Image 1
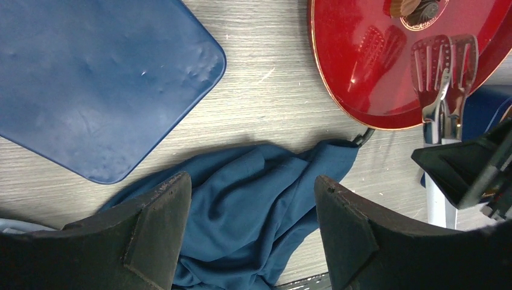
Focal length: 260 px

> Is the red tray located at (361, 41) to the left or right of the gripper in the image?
right
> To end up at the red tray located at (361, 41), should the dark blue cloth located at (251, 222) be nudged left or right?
right
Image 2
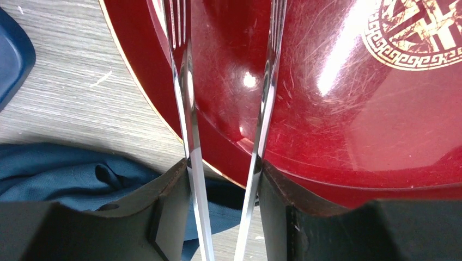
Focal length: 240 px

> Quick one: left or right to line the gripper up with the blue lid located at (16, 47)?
left
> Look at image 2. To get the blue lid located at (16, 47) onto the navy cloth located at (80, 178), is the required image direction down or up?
down
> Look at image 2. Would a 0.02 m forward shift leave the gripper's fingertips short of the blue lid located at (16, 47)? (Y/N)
Y.
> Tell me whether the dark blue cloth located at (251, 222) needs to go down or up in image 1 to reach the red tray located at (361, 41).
up
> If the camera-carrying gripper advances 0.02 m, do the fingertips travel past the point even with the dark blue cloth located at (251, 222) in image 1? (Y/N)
N.
